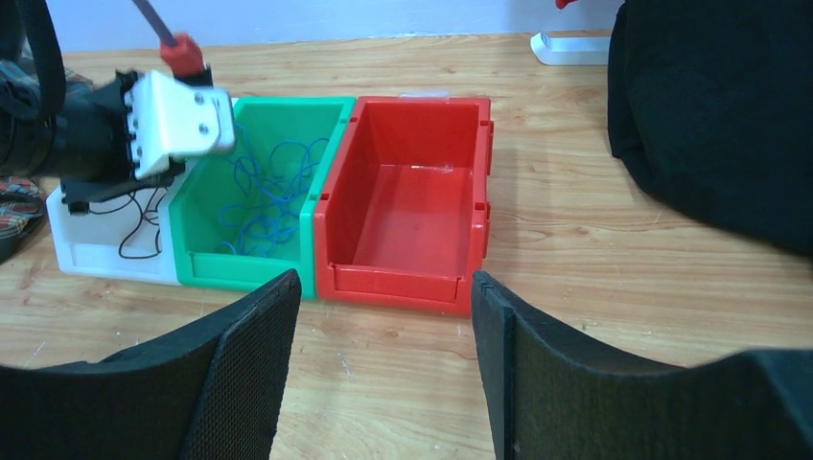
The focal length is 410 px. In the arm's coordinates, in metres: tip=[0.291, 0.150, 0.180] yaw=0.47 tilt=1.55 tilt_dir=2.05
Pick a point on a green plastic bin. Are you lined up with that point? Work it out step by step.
Green plastic bin: pixel (221, 261)
Where the gripper would land if lowered vertically: (426, 414)
Offset right in the image ≈ -0.154 m
Offset up in the image ≈ 0.104 m
Image right, in the arm's axes = (cos(yaw), sin(yaw)) = (cos(0.47), sin(0.47)) = (0.892, 0.453)
Image up, in the arm's axes = (-sin(yaw), cos(yaw)) = (-0.453, 0.892)
Move = offset right × image right + offset up × image up = -0.154 × (0.892, 0.453) + 0.104 × (-0.453, 0.892) = (-0.184, 0.023) m
Target = tip + move = (0.291, 0.150) + (-0.184, 0.023) = (0.107, 0.173) m
Length of the move = √((-0.184)² + 0.023²) = 0.185 m
Lined up (within 0.02 m)? 0.185 ≥ 0.02, so no
